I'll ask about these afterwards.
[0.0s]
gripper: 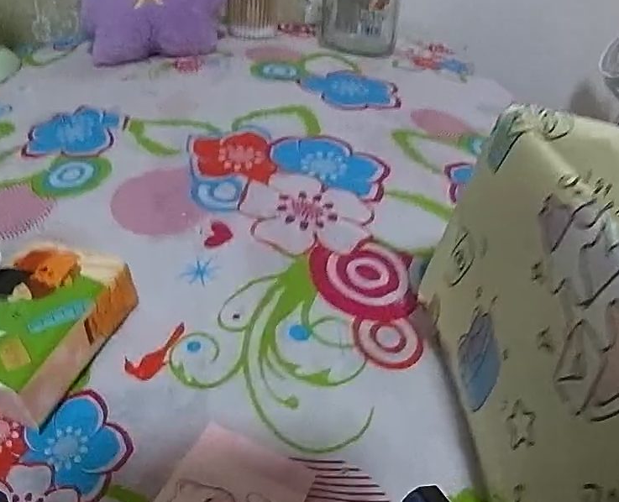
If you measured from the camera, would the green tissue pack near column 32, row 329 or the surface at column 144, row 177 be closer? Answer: the green tissue pack near column 32, row 329
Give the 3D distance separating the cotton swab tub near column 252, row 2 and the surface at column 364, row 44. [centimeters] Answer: around 12.4 centimetres
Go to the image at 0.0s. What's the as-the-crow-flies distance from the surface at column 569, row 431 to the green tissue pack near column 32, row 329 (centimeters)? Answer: around 16.7 centimetres
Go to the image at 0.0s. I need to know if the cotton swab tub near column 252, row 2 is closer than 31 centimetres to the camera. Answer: no
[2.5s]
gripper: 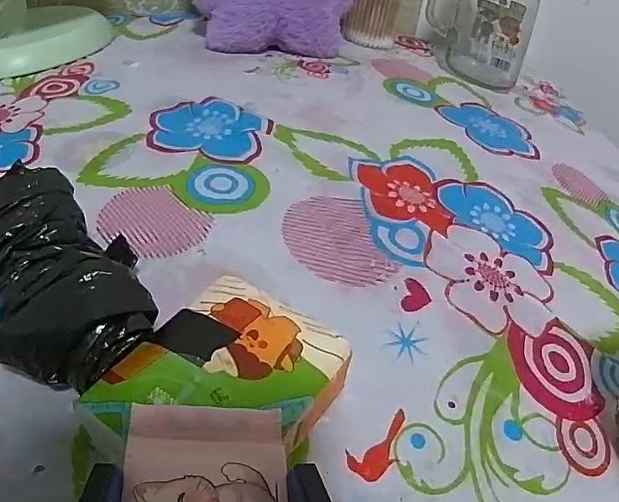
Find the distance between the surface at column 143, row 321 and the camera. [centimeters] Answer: around 14.7 centimetres
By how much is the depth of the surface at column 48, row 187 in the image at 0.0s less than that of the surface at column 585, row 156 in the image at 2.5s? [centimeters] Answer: 13.0 centimetres
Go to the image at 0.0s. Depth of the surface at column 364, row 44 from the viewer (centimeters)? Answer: around 48.8 centimetres
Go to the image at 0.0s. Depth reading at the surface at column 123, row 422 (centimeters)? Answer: around 16.1 centimetres
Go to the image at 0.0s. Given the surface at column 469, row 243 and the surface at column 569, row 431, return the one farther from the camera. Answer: the surface at column 469, row 243
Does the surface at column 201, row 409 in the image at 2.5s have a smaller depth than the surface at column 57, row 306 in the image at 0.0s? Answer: yes
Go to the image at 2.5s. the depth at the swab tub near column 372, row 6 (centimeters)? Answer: around 46.8 centimetres
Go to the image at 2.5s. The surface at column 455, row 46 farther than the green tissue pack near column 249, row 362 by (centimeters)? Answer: around 31.5 centimetres
